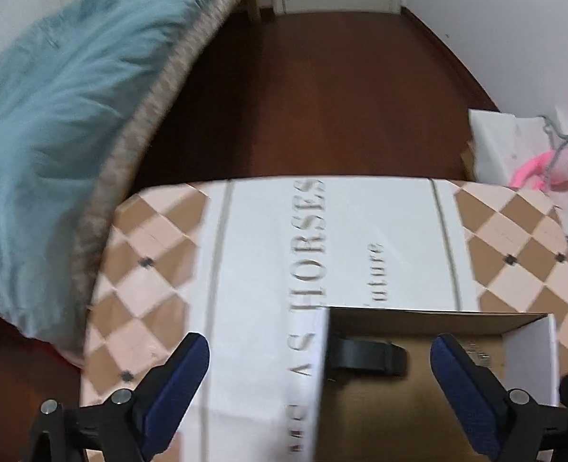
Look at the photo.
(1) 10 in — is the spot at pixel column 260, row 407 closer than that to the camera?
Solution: yes
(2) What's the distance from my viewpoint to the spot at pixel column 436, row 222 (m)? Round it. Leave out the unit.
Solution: 0.27
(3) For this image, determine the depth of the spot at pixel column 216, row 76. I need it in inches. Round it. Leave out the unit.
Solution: 51
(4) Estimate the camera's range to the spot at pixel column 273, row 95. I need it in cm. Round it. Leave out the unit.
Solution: 114
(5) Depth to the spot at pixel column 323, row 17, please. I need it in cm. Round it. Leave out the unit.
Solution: 162
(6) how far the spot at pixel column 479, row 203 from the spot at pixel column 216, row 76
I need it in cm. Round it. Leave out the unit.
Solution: 138
